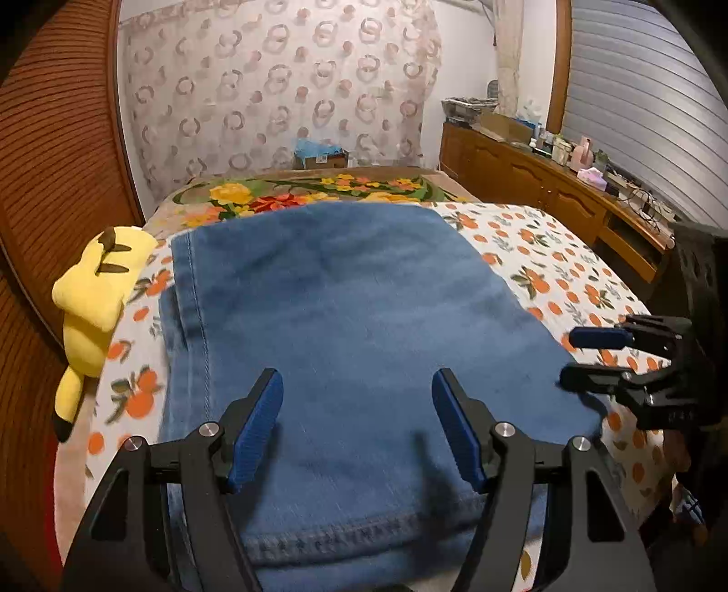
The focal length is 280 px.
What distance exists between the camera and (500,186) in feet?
4.913

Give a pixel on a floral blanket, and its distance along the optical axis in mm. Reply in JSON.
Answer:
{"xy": [318, 191], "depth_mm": 1090}

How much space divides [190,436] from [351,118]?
208.1 centimetres

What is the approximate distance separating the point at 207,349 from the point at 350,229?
0.434 ft

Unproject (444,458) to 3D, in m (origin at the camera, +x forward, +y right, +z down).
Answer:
(0.127, 0.047, 0.079)

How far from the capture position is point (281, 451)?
13.2 centimetres

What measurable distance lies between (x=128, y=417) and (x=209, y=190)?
3.837ft

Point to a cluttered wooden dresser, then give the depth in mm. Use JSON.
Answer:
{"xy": [546, 182], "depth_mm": 1136}

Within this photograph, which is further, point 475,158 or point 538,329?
point 475,158

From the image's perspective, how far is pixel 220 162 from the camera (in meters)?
1.616

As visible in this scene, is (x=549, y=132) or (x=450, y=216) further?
(x=549, y=132)

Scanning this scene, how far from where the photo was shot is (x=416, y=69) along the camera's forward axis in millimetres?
1435

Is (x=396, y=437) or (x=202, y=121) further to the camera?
(x=202, y=121)

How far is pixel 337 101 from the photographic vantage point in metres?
1.551

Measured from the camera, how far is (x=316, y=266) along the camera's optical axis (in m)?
0.198

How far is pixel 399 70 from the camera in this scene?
1433 millimetres

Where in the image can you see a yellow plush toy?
(95,291)

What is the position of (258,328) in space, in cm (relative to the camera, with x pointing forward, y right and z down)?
(17.4, -6.2, 1.4)

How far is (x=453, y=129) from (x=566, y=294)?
6.726ft

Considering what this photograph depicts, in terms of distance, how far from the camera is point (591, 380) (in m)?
0.133
